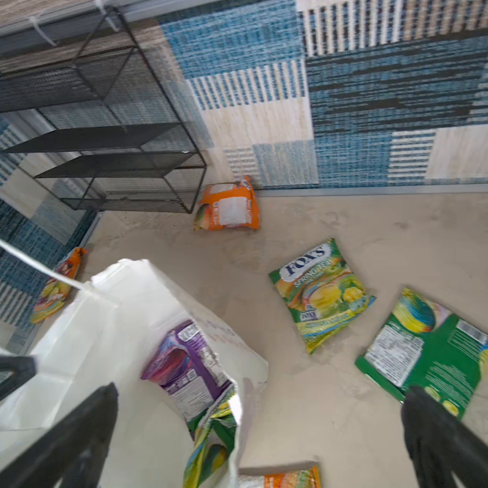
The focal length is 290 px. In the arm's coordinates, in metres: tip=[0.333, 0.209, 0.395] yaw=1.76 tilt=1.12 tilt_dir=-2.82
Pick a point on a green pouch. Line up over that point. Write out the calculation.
Green pouch: at (428, 344)
Spot straight below the gripper: (334, 455)
Offset right in the picture ~ 0.151 m
Offset up in the picture ~ 0.117 m
Picture right, in the arm's axes = (cos(yaw), sin(yaw)) = (cos(1.76), sin(1.76)) = (-0.188, 0.982)
Picture up, in the arm's axes = (-sin(yaw), cos(yaw)) = (-0.982, -0.188)
Move = offset right * picture right + offset up * picture up = 0.151 * (-0.188, 0.982) + 0.117 * (-0.982, -0.188) = (-0.143, 0.126) m
Target = tip + move = (0.333, 0.209) + (-0.143, 0.126) = (0.190, 0.335) m
Length of the move = sqrt((-0.143)**2 + 0.126**2) = 0.191 m
Already lined up (within 0.02 m)? 0.191 >= 0.02, so no
